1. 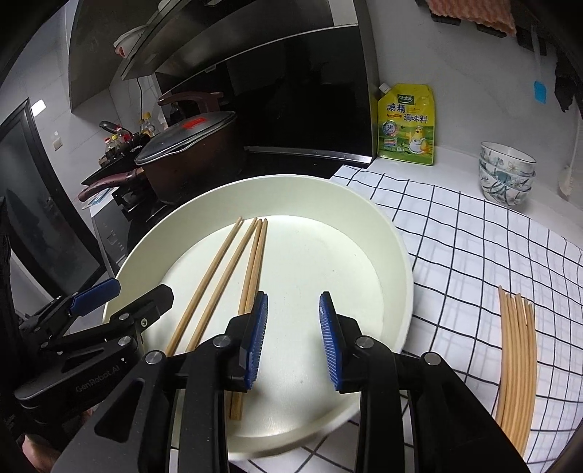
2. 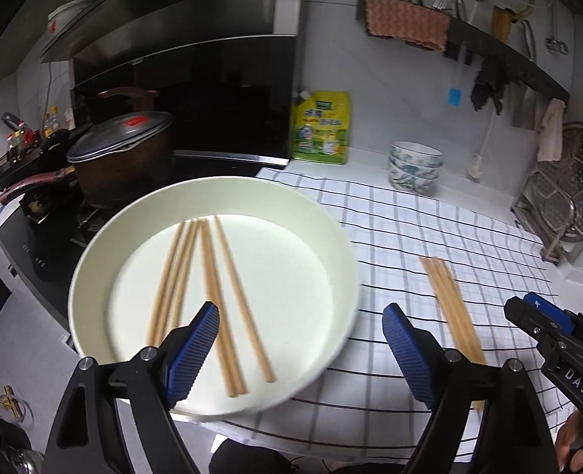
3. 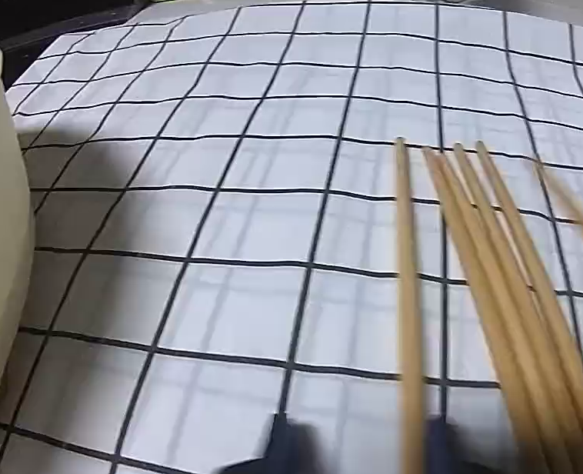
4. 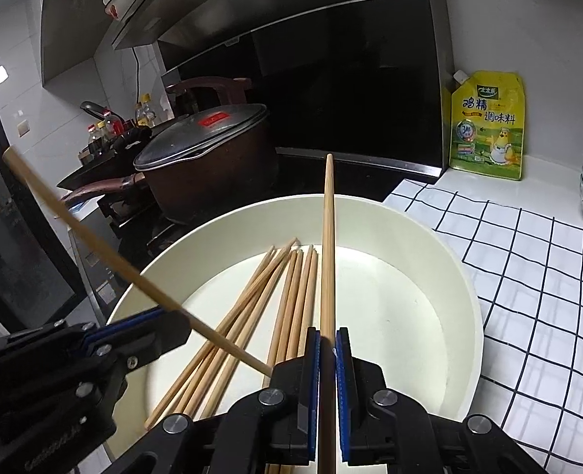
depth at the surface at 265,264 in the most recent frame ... 313 mm
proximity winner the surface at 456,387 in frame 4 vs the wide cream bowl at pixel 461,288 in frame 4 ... the surface at 456,387 in frame 4
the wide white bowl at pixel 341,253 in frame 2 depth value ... 240 mm
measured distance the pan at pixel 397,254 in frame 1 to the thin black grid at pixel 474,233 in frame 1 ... 196 mm
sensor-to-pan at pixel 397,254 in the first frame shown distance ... 159 mm
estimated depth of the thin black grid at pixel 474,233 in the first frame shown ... 240 mm
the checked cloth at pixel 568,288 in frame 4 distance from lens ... 207 mm
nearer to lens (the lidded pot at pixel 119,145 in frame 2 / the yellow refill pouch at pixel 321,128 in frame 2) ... the lidded pot
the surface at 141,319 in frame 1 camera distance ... 104 mm
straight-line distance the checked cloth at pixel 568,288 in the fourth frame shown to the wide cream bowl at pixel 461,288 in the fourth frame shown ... 176 mm
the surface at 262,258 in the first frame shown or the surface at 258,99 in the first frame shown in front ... the surface at 262,258 in the first frame shown
